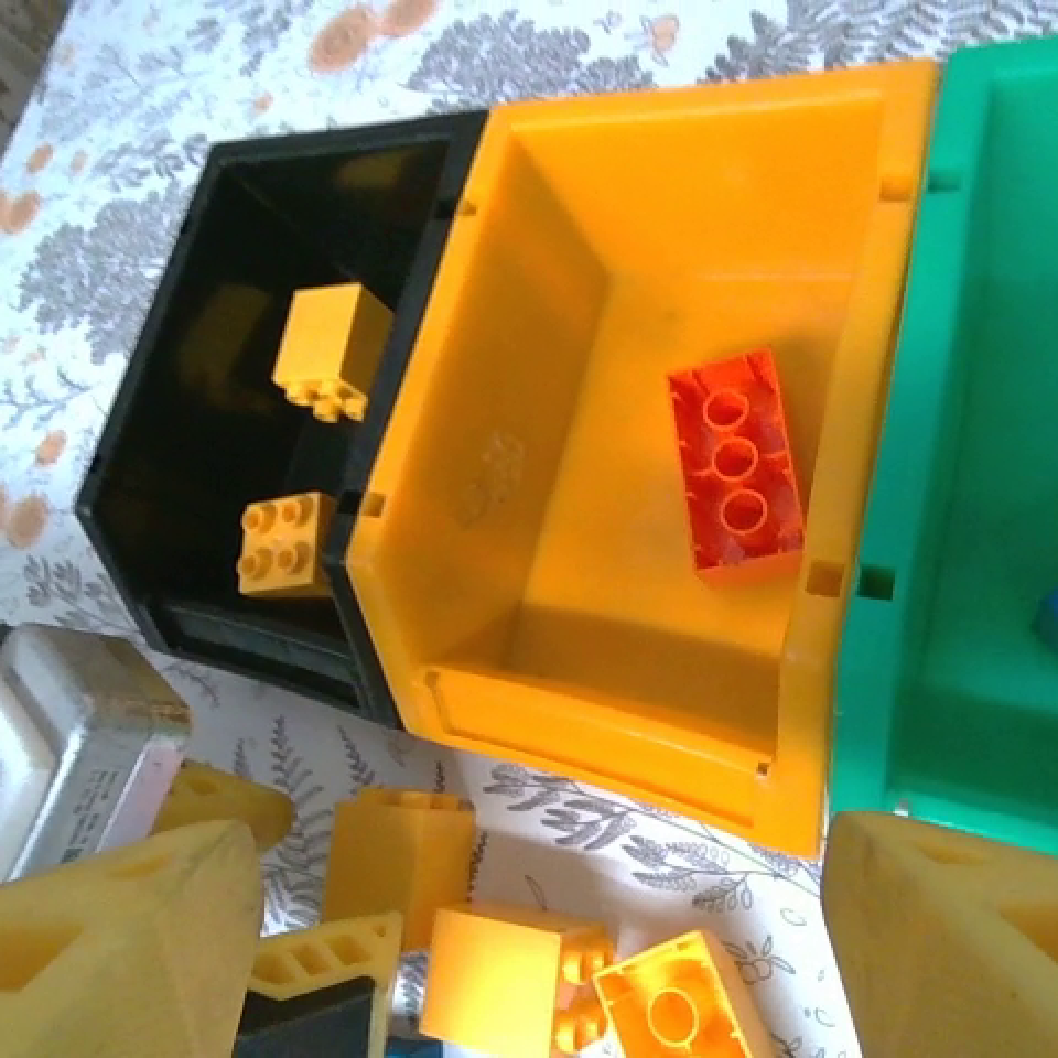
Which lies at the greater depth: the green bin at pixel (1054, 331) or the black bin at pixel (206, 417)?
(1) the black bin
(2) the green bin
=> 1
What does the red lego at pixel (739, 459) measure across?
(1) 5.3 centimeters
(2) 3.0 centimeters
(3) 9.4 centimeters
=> 2
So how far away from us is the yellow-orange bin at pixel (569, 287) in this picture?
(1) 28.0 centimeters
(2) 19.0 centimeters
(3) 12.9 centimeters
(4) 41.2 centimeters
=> 1
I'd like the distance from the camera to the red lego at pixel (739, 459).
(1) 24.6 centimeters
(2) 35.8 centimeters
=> 1
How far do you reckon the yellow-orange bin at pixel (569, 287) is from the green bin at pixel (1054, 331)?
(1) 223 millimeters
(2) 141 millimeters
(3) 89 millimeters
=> 2
